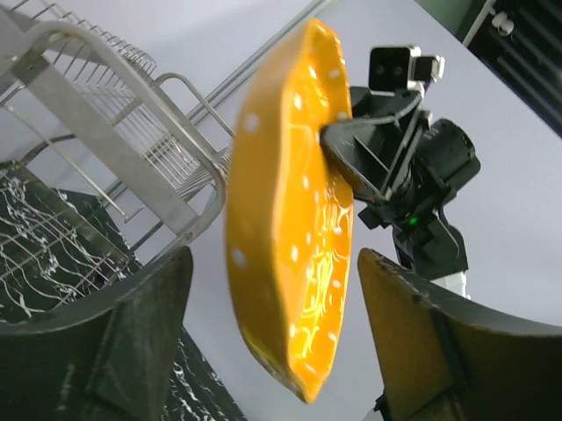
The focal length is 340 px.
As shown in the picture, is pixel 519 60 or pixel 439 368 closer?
pixel 439 368

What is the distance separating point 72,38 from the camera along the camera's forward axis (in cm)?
26.0

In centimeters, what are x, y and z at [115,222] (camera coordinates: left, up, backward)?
(45.0, -2.3, -91.8)

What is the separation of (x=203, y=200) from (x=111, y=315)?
0.840 metres

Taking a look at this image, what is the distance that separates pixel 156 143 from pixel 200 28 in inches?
12.34

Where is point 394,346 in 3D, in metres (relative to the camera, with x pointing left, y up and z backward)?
(-0.032, -0.038, -0.096)

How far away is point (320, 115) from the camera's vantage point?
0.234 metres

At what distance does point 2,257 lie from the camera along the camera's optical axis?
559 millimetres

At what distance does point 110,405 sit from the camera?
0.073 meters

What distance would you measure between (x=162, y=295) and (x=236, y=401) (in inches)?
32.99

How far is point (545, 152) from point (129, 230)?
1.028 meters

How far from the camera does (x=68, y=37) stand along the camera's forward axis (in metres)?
0.260

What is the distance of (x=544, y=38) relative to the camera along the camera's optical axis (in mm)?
1903

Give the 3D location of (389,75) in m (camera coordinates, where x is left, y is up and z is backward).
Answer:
(-0.103, 0.133, -0.328)

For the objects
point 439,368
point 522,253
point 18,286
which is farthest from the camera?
point 522,253

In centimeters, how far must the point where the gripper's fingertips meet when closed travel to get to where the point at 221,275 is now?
74.6

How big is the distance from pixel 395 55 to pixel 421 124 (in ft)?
0.240

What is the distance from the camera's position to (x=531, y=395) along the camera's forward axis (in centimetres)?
5.0

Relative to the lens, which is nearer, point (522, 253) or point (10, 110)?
point (10, 110)

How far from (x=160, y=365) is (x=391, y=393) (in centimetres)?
6.8

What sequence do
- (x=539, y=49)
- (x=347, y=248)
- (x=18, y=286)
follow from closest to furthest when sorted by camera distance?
(x=347, y=248) < (x=18, y=286) < (x=539, y=49)

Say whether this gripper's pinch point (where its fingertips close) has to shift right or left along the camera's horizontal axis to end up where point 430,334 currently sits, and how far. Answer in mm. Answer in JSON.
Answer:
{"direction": "right", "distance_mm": 34}

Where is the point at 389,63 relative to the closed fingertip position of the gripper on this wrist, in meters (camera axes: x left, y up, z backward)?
(-0.104, 0.163, -0.175)

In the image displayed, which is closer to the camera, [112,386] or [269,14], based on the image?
[112,386]

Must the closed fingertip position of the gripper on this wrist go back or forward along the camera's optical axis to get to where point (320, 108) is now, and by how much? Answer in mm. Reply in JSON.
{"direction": "forward", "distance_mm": 83}

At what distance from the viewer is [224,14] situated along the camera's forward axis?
2.303 feet

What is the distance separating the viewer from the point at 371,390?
78.4cm
